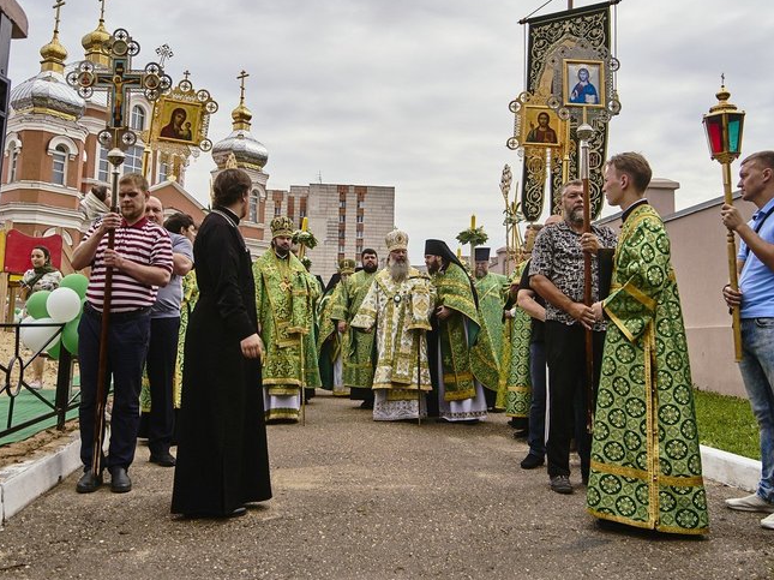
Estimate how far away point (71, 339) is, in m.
7.094
